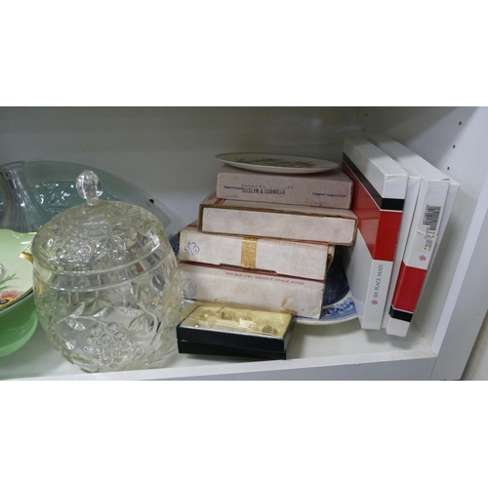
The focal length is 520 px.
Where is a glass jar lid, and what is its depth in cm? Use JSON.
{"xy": [99, 236], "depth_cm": 60.7}
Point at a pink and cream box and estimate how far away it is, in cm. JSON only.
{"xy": [276, 221], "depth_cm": 66.1}
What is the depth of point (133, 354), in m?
0.632
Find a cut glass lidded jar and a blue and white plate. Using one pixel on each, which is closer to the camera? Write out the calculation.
Cut glass lidded jar: at (106, 284), depth ≈ 60.2 cm
Blue and white plate: at (334, 312), depth ≈ 68.3 cm
Depths: 60.2 < 68.3
Closer: cut glass lidded jar
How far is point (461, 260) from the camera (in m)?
0.587
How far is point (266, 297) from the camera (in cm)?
67.6
